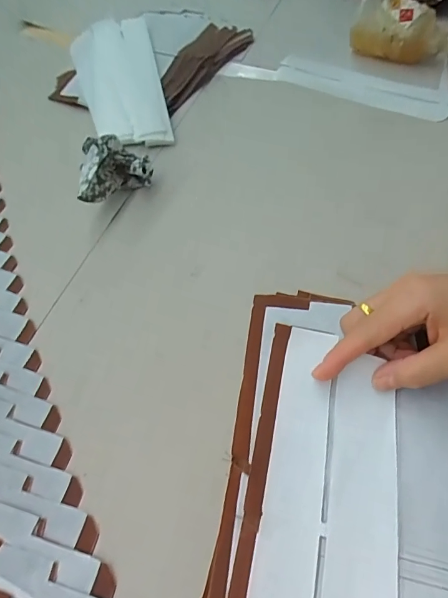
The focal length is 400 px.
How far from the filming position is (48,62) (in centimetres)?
50.1

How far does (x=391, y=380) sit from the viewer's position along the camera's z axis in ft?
0.790

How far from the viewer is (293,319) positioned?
0.289m

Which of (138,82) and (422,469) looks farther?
(138,82)

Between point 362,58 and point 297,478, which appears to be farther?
point 362,58

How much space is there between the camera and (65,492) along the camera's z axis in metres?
0.229

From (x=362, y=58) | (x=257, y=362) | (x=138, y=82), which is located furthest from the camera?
(x=362, y=58)

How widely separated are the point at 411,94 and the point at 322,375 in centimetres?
40.3

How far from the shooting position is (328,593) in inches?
7.52

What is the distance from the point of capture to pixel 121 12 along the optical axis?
764mm

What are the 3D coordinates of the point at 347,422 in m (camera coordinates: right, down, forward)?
(0.074, 0.074, 0.239)

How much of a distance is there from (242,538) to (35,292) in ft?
0.757

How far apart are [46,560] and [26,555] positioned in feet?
0.037

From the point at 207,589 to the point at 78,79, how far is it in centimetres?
51.9

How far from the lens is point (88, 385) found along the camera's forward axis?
0.267m

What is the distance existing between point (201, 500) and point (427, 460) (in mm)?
130

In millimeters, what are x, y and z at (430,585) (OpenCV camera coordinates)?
(100, 139, 193)

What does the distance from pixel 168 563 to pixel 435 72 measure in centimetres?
62.6

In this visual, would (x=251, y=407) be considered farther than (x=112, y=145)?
No

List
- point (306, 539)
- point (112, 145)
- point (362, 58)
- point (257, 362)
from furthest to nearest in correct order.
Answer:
point (362, 58), point (112, 145), point (257, 362), point (306, 539)

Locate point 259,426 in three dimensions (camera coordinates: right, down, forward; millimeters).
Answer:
(22, 77, 241)

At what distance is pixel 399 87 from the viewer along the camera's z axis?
1.596 ft

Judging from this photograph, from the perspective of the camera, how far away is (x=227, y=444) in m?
0.239
